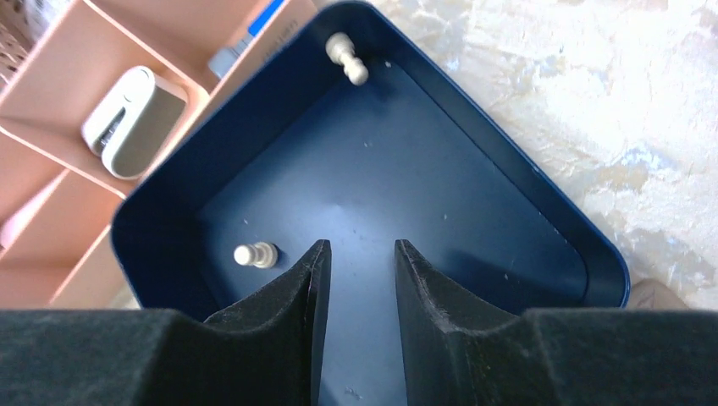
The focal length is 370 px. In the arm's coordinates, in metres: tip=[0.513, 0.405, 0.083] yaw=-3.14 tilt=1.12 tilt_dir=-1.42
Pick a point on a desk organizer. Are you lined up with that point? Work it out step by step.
Desk organizer: at (111, 35)
Spot straight below the gripper: (395, 256)
Error right in the image ≈ -0.144 m
Error up in the image ≈ 0.120 m
Image right, in the arm's axes = (cos(yaw), sin(yaw)) = (cos(-3.14), sin(-3.14)) = (-1.000, -0.002)
Image up, in the arm's axes = (-sin(yaw), cos(yaw)) = (0.002, -1.000)
Move = error right · image right + error up · image up = -0.144 · (-1.000, -0.002) + 0.120 · (0.002, -1.000) = (0.144, -0.120) m
Target = tip + move = (0.513, 0.405) + (0.144, -0.120) = (0.657, 0.285) m
Distance to move = √(0.144² + (-0.120)²) = 0.187 m
Lined up (within 0.02 m)? 0.187 ≥ 0.02, so no
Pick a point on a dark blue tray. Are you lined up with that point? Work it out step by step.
Dark blue tray: at (378, 162)
Spot straight below the gripper: (395, 256)
Error right in the image ≈ -0.009 m
Error up in the image ≈ 0.055 m
Image right, in the arm's axes = (cos(yaw), sin(yaw)) = (cos(-3.14), sin(-3.14)) = (-1.000, -0.002)
Image up, in the arm's axes = (-sin(yaw), cos(yaw)) = (0.002, -1.000)
Move = error right · image right + error up · image up = -0.009 · (-1.000, -0.002) + 0.055 · (0.002, -1.000) = (0.009, -0.055) m
Target = tip + move = (0.513, 0.405) + (0.009, -0.055) = (0.522, 0.350) m
Distance to move = √(0.009² + (-0.055)²) = 0.056 m
Lined up (within 0.02 m)? 0.056 ≥ 0.02, so no
